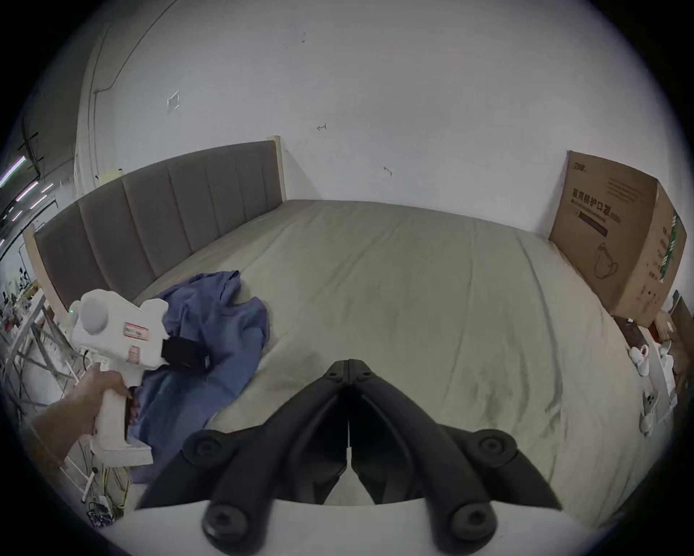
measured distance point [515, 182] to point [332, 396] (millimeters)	1117
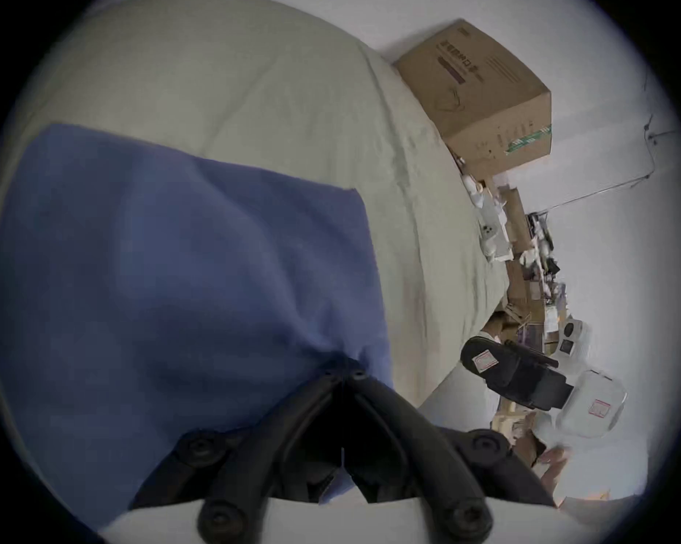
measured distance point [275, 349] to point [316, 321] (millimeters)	29
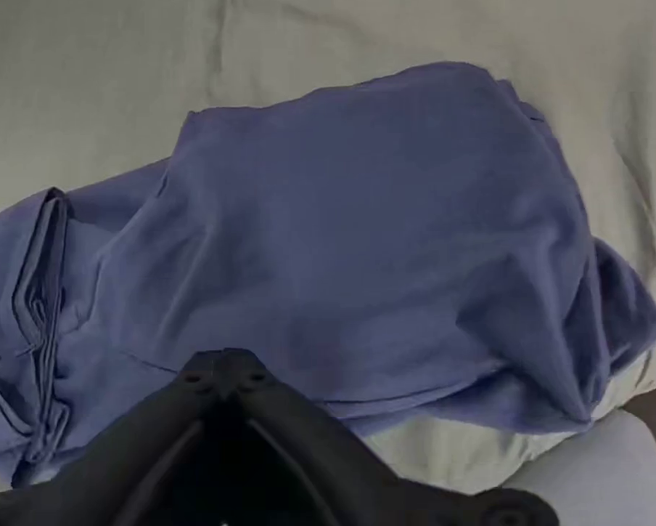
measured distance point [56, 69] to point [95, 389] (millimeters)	329
